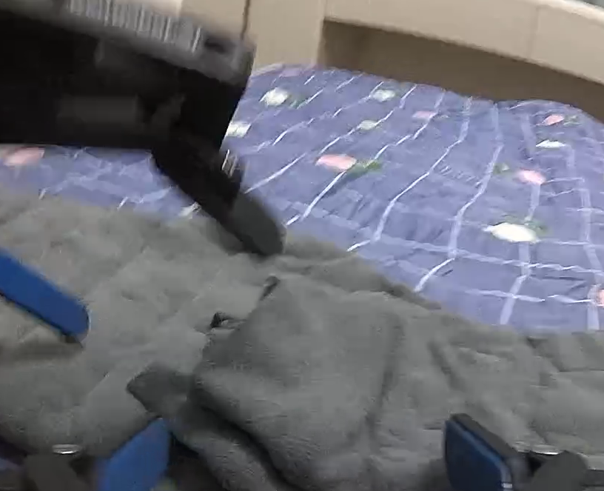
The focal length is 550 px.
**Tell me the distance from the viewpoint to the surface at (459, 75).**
1824 mm.

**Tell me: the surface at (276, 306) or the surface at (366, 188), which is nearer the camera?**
The surface at (276, 306).

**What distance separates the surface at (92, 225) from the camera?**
352 mm.

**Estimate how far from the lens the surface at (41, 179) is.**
482 mm.

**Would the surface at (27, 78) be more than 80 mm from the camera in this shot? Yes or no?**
Yes.

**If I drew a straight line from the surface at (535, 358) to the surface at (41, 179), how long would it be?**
447 mm.

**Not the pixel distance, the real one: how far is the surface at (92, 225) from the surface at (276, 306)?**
211 mm.

